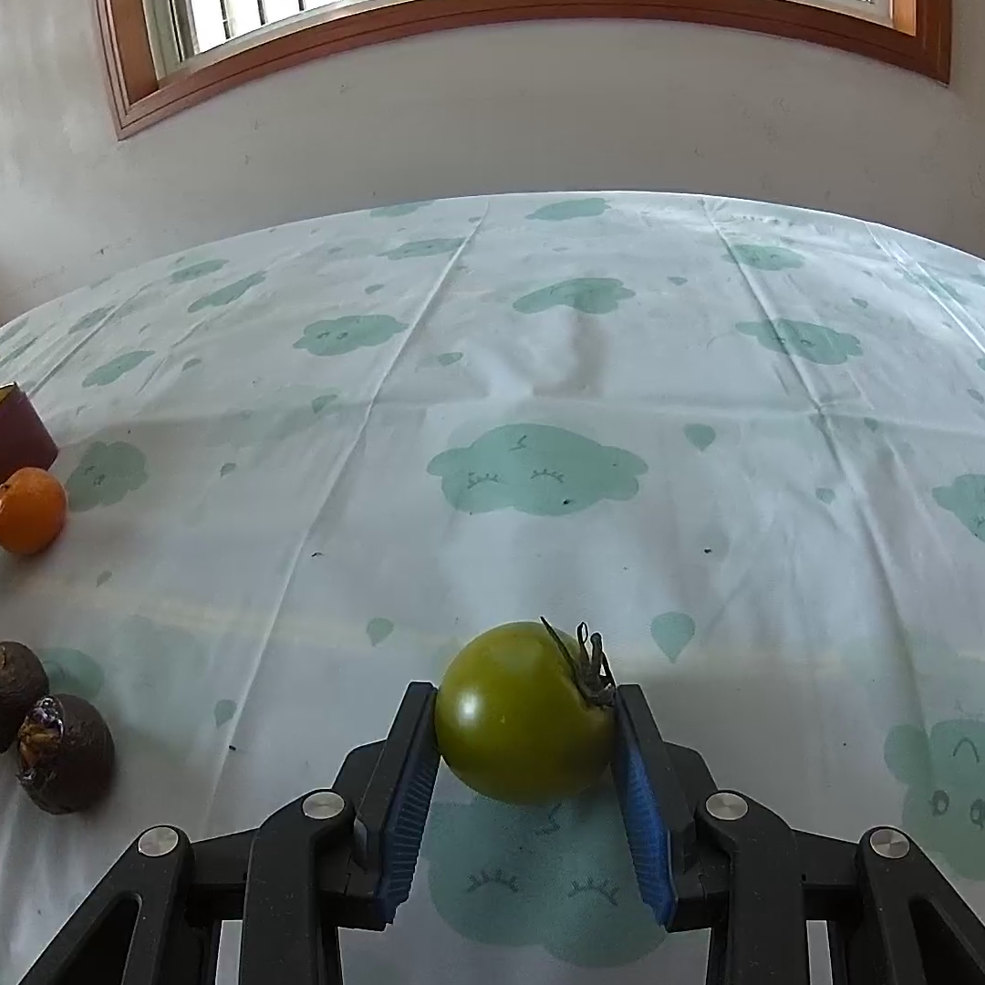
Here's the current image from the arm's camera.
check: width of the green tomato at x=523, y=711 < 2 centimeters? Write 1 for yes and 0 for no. 0
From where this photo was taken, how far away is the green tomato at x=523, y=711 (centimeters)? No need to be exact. 10
